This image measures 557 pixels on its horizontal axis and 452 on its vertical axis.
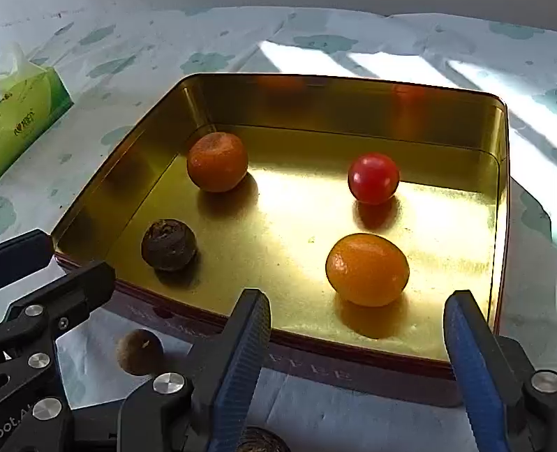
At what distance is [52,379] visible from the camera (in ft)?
0.343

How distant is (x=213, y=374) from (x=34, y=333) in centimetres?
7.5

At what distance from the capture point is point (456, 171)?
26.0 cm

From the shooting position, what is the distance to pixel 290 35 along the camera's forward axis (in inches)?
17.13

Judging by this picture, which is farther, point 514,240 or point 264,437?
point 514,240

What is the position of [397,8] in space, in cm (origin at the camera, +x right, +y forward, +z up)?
(16.2, 54.1, 31.3)

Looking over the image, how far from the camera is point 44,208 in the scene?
33.0 centimetres

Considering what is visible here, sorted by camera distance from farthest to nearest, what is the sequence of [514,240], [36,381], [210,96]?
[210,96] → [514,240] → [36,381]

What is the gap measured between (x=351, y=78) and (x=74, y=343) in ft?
0.804

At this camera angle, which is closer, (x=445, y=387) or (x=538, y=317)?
(x=445, y=387)

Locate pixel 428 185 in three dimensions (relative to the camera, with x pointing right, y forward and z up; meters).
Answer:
(0.094, 0.258, 0.025)

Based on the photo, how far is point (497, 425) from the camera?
0.065m

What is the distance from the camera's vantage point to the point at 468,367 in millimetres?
87

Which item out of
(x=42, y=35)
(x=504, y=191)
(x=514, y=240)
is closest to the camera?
(x=504, y=191)

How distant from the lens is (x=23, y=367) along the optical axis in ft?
0.335

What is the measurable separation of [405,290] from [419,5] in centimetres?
47.5

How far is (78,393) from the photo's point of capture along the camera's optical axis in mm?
215

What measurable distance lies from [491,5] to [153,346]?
1.826ft

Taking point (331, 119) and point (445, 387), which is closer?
point (445, 387)

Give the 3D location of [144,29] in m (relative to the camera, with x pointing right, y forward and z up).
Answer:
(-0.200, 0.545, 0.270)

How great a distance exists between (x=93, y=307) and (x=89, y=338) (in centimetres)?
8.8

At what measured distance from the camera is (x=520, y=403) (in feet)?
0.215

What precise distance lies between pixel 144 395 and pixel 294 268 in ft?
0.552
